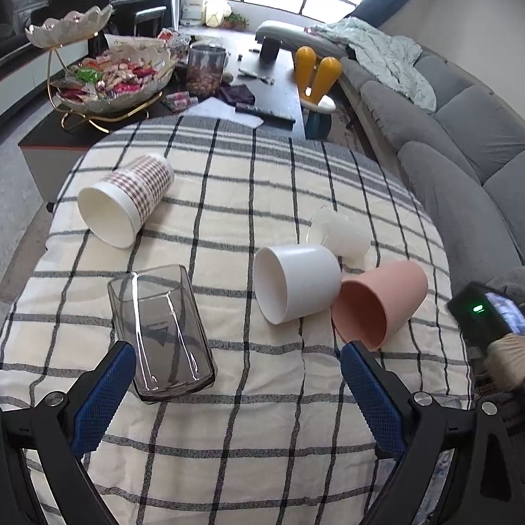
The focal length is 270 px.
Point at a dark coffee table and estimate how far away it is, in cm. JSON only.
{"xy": [275, 73], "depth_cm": 86.0}
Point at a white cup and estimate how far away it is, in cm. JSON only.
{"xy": [296, 281], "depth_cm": 20.9}
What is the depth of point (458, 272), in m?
0.572
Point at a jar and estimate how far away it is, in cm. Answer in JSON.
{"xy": [204, 69], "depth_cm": 57.1}
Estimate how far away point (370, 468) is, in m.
0.193
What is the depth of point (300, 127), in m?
0.623
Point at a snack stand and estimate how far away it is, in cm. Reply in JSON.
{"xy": [110, 77], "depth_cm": 44.6}
